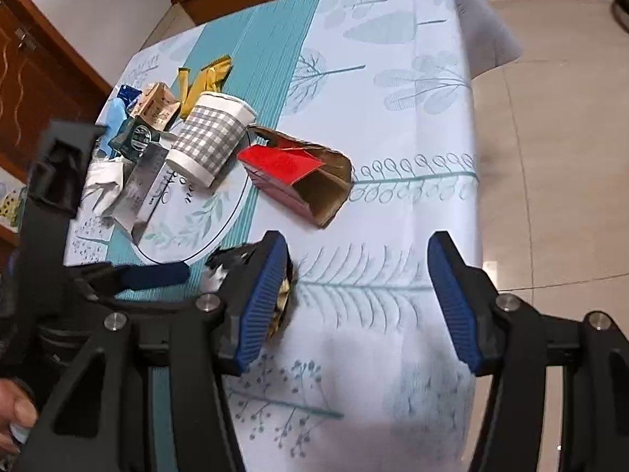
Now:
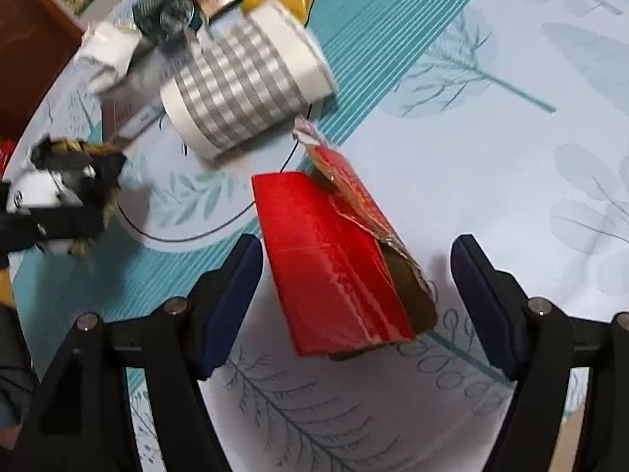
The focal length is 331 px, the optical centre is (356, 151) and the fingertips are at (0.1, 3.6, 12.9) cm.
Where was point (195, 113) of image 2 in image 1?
[193, 155]
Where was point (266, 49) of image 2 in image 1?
[214, 112]
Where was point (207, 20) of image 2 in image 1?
[162, 132]
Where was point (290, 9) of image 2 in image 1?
[215, 93]
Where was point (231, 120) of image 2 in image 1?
[213, 151]
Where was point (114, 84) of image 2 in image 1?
[116, 197]
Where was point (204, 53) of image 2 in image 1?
[181, 132]
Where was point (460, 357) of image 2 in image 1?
[382, 182]
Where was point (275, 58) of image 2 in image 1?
[221, 113]
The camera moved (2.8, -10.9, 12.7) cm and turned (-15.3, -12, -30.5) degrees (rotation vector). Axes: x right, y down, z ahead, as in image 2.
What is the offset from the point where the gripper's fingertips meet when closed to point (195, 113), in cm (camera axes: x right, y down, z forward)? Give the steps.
Same point in image 1: (193, 155)
Lens distortion: large, but it mostly cancels out here
Without the rotation = (193, 155) rotated by (15.3, 12, 30.5) degrees = (305, 6)
Parallax in x = 305 - 195 = 110 px
Pixels from centre = 305 - 356 = -51 px
Depth = (focal length * move right - pixels from centre * move ahead) / parallax = (331 * 2.8 - (-51) * 12.7) / 110 = (926.8 - (-647.7)) / 110 = 1574.5 / 110 = 14.3 cm
Right of the camera ≈ -7.6 cm
Down from the camera ≈ -1.8 cm
From the fingertips = (right, down, depth) - fingertips = (-7.6, -1.8, 14.3) - (0.1, 3.6, 12.9) = (-7.7, -5.4, 1.4) cm
Is that point where the fingertips would close? no
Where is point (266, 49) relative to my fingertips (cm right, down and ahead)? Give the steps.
Same point in image 1: (214, 112)
Lens distortion: too large to triangulate
Depth by eye ≈ 16.0 cm
Right of the camera ≈ -4.6 cm
Down from the camera ≈ -5.2 cm
From the fingertips = (right, down, depth) - fingertips = (-4.6, -5.2, 16.0) - (0.1, 3.6, 12.9) = (-4.7, -8.8, 3.1) cm
Is that point where the fingertips would close? no
